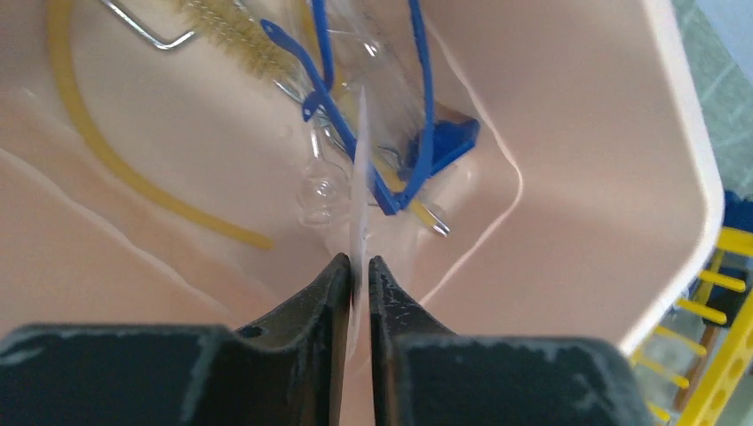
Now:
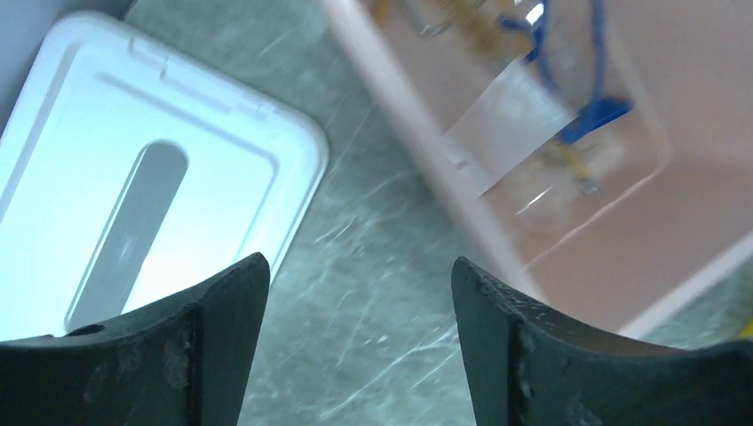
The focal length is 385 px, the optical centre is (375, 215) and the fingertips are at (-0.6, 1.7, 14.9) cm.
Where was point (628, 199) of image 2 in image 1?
[485, 247]
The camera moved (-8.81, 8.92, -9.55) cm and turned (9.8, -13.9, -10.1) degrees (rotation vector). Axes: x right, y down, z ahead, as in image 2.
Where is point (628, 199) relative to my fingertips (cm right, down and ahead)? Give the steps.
Match in image 1: (485, 247)
Lens distortion: small
Without the rotation = (485, 247) rotated by (-9.8, 13.9, 10.1) degrees = (587, 353)
Shift in y = 353 - 199 = 154 px
Pixels from centre = 353 - 215 = 138 px
Depth = (focal length * move down - pixels from centre * move ahead) / shift = (385 * 8.92 - 138 * (-9.55)) / 154 = (3434.2 - (-1317.9)) / 154 = 4752.1 / 154 = 30.9 cm
Right of the camera ~ 20.6 cm
Down from the camera ~ -1.3 cm
Offset = (right, down, depth) - fingertips = (20.6, -1.3, 30.9) - (-0.6, 1.7, 14.9) = (21.2, -3.0, 16.0) cm
Would closing now pinch that exact spot? no
